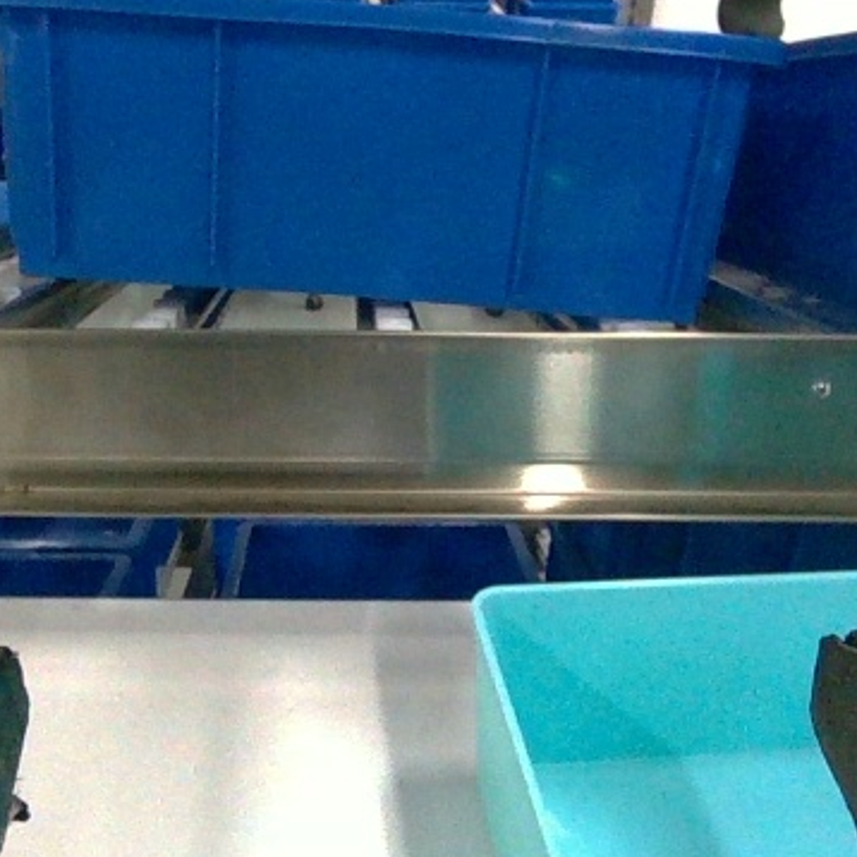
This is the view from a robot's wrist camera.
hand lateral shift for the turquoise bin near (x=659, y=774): 139 mm to the right
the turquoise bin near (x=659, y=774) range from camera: 441 mm
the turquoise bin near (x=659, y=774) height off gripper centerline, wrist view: 279 mm down
